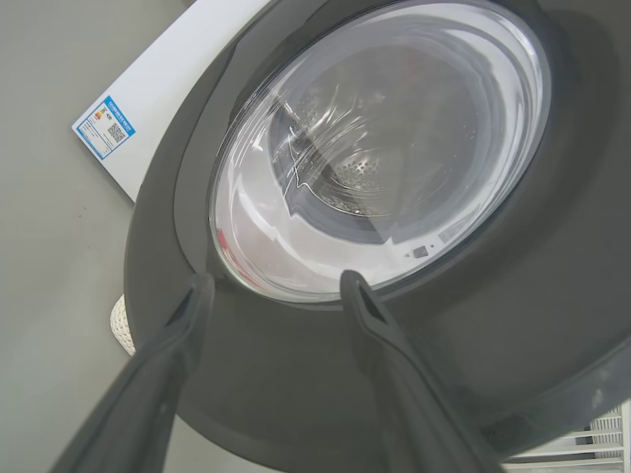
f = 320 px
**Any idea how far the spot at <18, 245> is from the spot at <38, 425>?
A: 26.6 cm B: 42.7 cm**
A

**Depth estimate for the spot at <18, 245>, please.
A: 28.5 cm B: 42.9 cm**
B

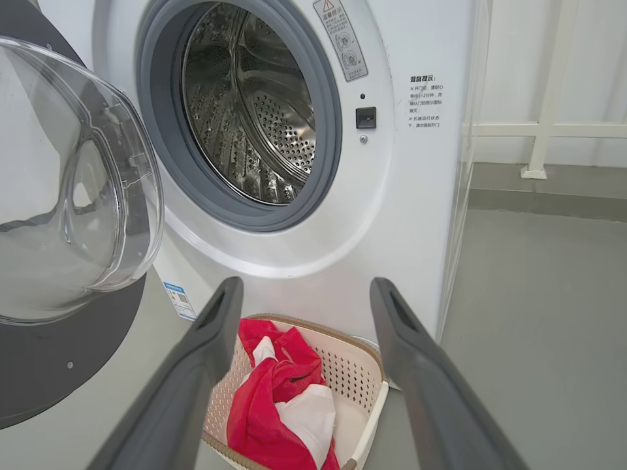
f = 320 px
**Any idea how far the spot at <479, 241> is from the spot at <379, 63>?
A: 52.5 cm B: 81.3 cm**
B

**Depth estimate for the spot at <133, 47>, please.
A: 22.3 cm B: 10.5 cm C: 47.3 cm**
C

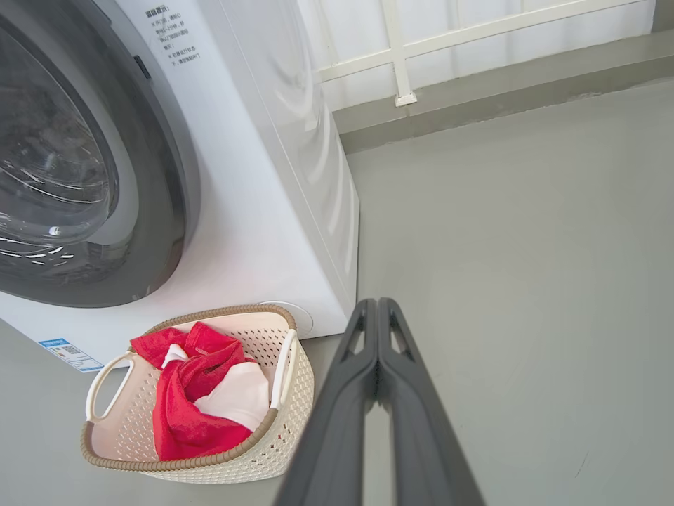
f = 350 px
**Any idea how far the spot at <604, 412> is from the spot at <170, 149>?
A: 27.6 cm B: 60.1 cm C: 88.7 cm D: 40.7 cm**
B

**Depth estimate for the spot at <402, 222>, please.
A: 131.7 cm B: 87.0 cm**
B

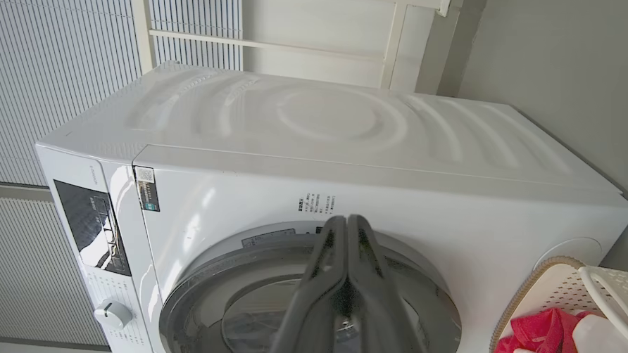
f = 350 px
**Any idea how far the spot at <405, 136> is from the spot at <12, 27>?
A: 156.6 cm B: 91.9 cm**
A

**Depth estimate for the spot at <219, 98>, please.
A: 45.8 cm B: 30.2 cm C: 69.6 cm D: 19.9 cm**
C

